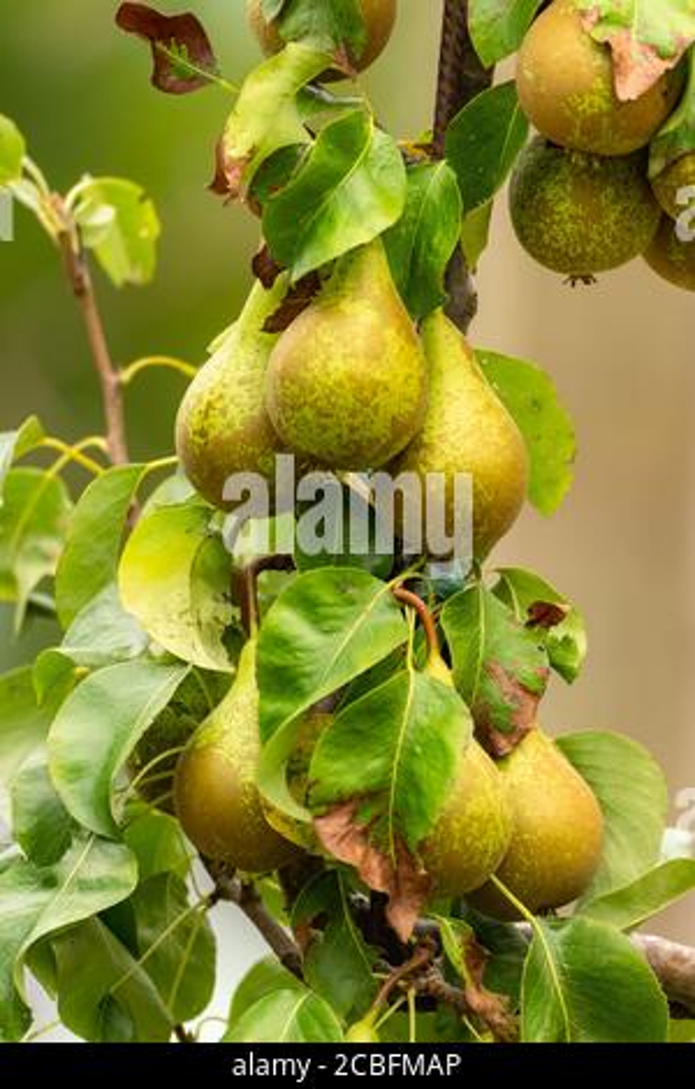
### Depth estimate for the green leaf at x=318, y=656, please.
about 1.33 metres

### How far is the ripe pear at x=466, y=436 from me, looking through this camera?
about 1.35 metres

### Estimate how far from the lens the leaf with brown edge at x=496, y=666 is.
about 1.38 metres

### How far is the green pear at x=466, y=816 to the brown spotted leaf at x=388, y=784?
about 0.03 metres

